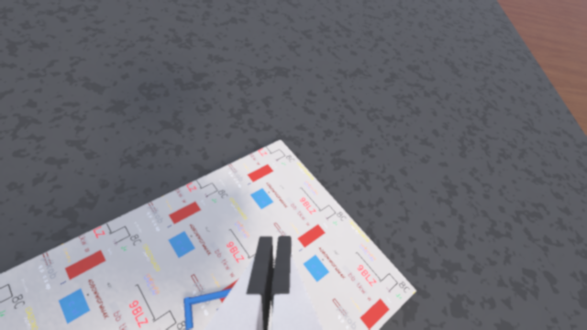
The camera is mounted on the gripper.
how far away is the book at column 207, row 257 from the camera in this shot
Give it in inches.
Answer: The book at column 207, row 257 appears at a camera distance of 8 in.
What depth would a depth sensor at the camera report for the hex key at column 199, row 300 in inches?
Answer: The distance from the camera to the hex key at column 199, row 300 is 7 in.
Compute the depth of point column 395, row 204 in camera coordinates. Give it in inches.
Answer: From the lens, point column 395, row 204 is about 10 in away.
What is the distance between the camera and point column 557, row 230 in inches?
Answer: In camera coordinates, point column 557, row 230 has a depth of 11 in.
Estimate the distance from the camera to point column 59, row 201. Give it in inches.
Answer: The camera is separated from point column 59, row 201 by 8 in.
Is point column 465, row 181 less than 24 in out from the lens?
Answer: Yes
distance camera point column 169, row 287
Give it in inches.
Answer: The camera depth at point column 169, row 287 is 7 in.
What's farther from the viewpoint: point column 78, row 281 or point column 448, row 70?
Answer: Comparing point column 78, row 281 with point column 448, row 70, the object at greater depth is point column 448, row 70.
